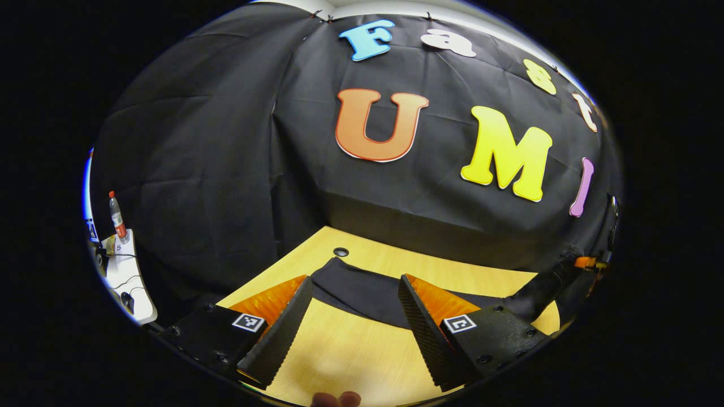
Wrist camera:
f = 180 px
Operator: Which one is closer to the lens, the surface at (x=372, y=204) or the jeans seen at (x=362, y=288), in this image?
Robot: the jeans seen at (x=362, y=288)
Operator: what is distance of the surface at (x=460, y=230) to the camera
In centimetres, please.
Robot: 55.5 centimetres
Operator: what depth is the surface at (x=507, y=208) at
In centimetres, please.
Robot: 47.0 centimetres
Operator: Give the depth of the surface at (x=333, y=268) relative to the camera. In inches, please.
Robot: 19.7 inches
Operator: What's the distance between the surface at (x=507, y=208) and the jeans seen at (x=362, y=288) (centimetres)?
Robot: 55.2 centimetres
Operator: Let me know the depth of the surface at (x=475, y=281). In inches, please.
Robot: 19.7 inches
